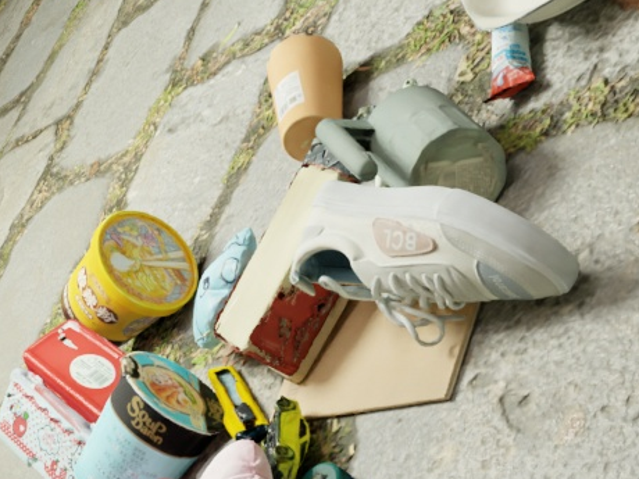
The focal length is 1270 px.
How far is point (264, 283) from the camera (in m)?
1.010
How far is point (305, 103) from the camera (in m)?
1.215
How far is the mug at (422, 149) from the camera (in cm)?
98.7
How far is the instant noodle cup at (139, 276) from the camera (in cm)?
134.3
